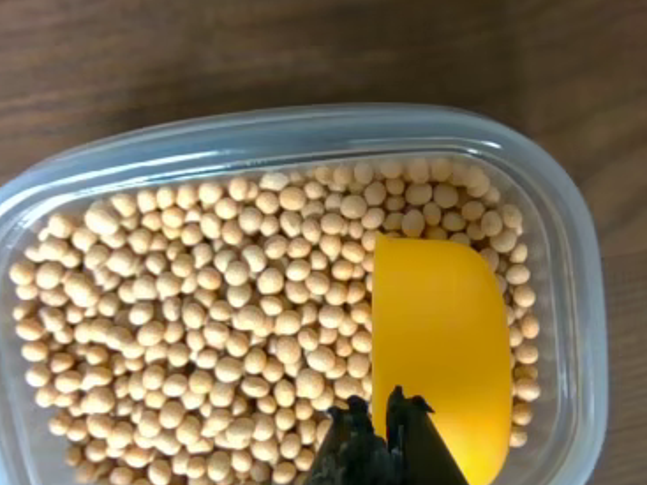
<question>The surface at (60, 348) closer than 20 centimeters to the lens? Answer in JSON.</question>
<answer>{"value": true}</answer>
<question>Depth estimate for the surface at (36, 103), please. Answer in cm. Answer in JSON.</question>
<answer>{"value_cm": 20.5}</answer>
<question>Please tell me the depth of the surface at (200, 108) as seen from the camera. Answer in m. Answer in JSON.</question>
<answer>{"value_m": 0.204}</answer>
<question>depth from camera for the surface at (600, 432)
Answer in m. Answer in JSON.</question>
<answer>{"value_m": 0.142}</answer>
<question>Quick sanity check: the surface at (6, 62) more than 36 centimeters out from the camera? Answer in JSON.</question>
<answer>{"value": false}</answer>
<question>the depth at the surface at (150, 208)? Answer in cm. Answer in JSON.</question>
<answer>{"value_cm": 15.5}</answer>
